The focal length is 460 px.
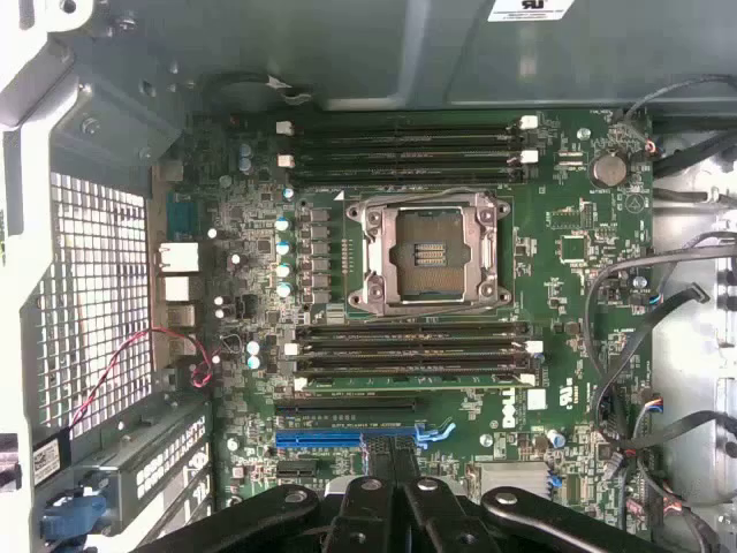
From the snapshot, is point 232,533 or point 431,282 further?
point 431,282

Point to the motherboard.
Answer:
(438,381)

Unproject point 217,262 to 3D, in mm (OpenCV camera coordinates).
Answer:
(-97, -13, 292)

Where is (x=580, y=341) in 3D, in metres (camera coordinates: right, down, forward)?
(0.136, 0.038, 0.287)

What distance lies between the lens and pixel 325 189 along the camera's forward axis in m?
0.291

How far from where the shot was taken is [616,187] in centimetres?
28.1

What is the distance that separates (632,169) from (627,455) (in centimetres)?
18.0

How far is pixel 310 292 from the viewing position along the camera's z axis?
11.48 inches

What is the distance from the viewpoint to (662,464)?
0.944 ft

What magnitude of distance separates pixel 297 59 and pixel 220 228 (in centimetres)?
11.9

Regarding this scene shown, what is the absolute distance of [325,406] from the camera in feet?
0.961

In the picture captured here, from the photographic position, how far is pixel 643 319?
28.6cm

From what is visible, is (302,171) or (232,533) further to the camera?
(302,171)

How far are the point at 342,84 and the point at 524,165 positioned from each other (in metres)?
0.123

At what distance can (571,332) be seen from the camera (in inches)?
11.27

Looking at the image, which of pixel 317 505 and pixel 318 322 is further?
pixel 318 322

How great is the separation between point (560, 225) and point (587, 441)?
13.9cm

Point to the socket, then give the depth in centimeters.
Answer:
(428, 249), 28.9 centimeters

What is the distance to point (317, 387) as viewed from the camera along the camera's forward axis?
0.962 ft
